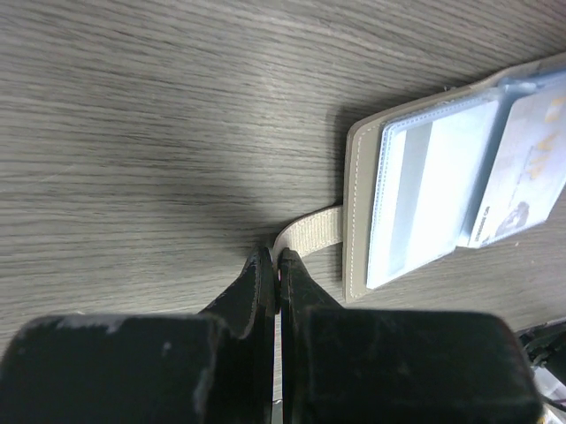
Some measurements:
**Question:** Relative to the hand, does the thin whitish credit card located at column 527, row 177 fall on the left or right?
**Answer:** right

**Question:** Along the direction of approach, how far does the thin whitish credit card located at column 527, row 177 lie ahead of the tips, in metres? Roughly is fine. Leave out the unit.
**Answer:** 0.04

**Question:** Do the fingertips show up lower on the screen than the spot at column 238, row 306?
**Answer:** no

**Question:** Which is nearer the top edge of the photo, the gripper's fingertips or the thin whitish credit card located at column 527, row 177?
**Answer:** the thin whitish credit card located at column 527, row 177

